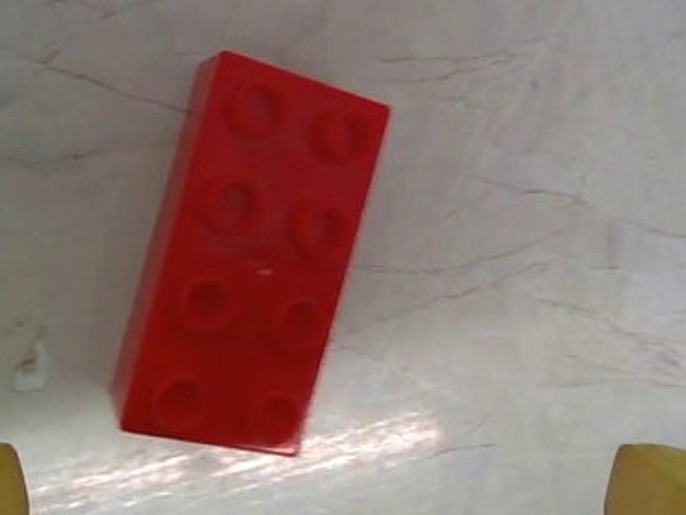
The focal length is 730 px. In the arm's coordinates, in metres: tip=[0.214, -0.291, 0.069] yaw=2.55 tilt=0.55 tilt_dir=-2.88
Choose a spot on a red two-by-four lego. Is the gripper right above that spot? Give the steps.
Red two-by-four lego: pixel (251, 248)
Going straight down, the gripper lands at: (245, 413)
Offset right in the image ≈ 0.002 m
Offset up in the image ≈ 0.028 m
Image right, in the arm's axes = (cos(yaw), sin(yaw)) = (cos(2.55), sin(2.55)) = (-0.830, 0.558)
Image up, in the arm's axes = (-sin(yaw), cos(yaw)) = (-0.558, -0.830)
Move = offset right * image right + offset up * image up = 0.002 * (-0.830, 0.558) + 0.028 * (-0.558, -0.830) = (-0.017, -0.022) m
Goal = tip + move = (0.214, -0.291) + (-0.017, -0.022) = (0.197, -0.313) m
Length of the move = sqrt((-0.017)^2 + (-0.022)^2) = 0.028 m
Lined up (within 0.02 m)? 0.028 >= 0.02, so no
